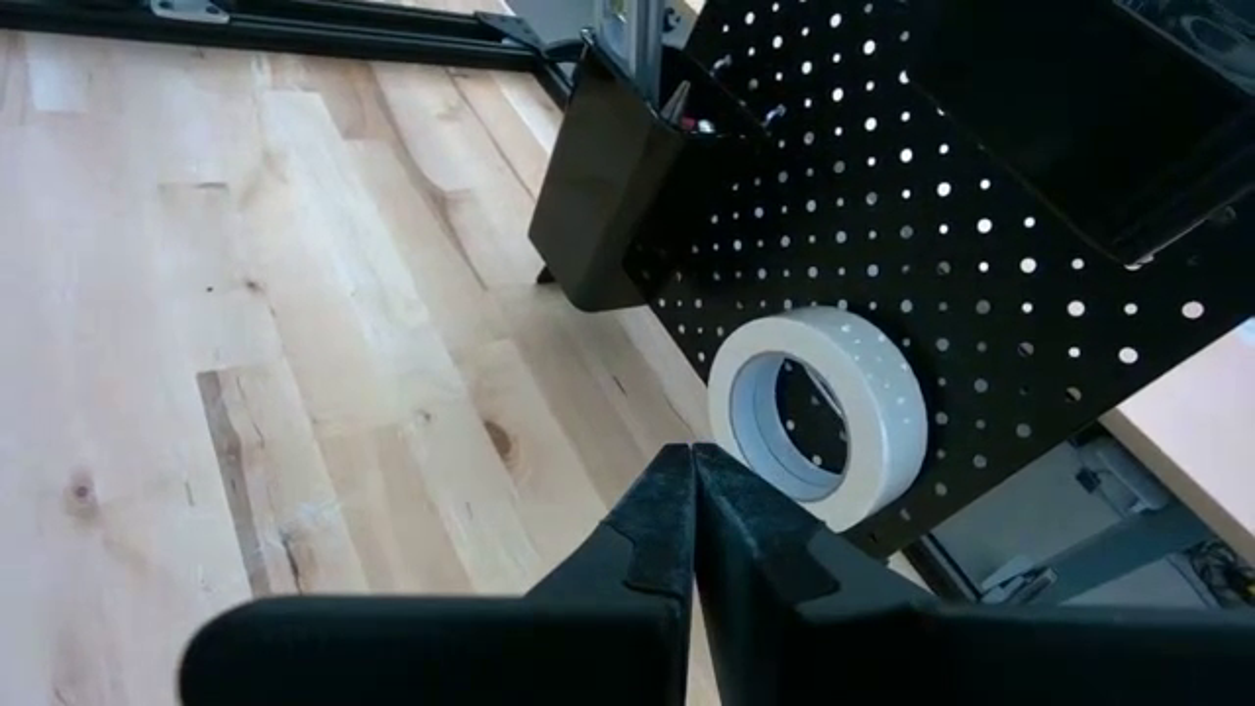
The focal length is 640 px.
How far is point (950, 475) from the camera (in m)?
0.30
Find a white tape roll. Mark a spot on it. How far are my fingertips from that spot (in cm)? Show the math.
Where the fingertips would meet: pixel (693, 463), depth ≈ 10.9 cm
White tape roll: pixel (852, 359), depth ≈ 28.8 cm
Forward = object depth − fingertip depth = 28.8 − 10.9 = 17.9 cm
Right of the fingertips ≈ 8.9 cm
Down from the fingertips ≈ -1.6 cm
Total distance = √(forward² + right² + down²) = √(17.9² + 8.9² + (-1.6)²) = 20.1 cm
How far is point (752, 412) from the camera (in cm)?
35.6
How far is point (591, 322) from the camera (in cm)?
45.6
